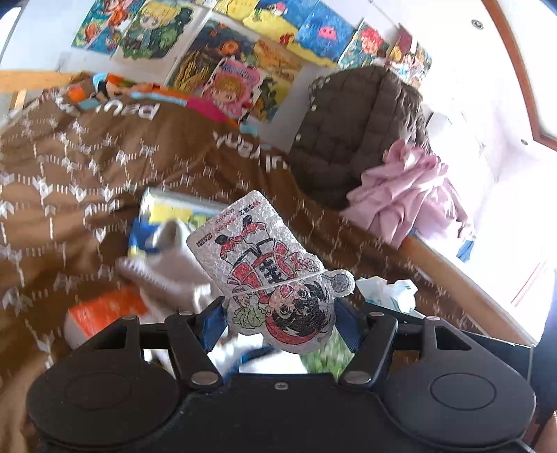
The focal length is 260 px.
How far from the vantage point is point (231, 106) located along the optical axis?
41.85 inches

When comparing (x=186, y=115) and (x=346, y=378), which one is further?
(x=186, y=115)

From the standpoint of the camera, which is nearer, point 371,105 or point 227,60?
point 371,105

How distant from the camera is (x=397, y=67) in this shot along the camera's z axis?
118.8cm

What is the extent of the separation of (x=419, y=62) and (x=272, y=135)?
1.13 metres

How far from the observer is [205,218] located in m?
0.56

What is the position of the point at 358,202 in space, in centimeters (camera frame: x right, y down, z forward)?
(21.9, -10.8, 71.6)

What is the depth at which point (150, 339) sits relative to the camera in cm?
8.7

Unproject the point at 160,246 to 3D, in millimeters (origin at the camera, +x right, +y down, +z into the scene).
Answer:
(-172, 9, 340)

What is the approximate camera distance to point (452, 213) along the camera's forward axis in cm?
72.6

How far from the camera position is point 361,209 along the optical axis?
696mm

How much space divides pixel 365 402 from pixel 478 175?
290.0 centimetres

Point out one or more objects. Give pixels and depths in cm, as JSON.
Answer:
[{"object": "pink garment", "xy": [407, 195], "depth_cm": 67.6}, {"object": "orange-and-white box", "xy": [101, 313], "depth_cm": 19.0}, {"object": "flat plush cushion", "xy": [264, 268], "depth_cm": 13.7}, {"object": "grey cloth", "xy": [170, 265], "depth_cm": 26.9}, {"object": "brown quilted jacket", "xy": [351, 122], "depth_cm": 86.7}, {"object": "wooden rail", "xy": [452, 268], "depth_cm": 55.4}]

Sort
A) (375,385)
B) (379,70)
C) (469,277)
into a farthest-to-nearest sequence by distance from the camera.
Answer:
1. (379,70)
2. (469,277)
3. (375,385)

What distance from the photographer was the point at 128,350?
66 millimetres

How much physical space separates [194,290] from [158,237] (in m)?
0.16

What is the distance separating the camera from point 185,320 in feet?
0.31

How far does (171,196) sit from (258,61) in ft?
2.88
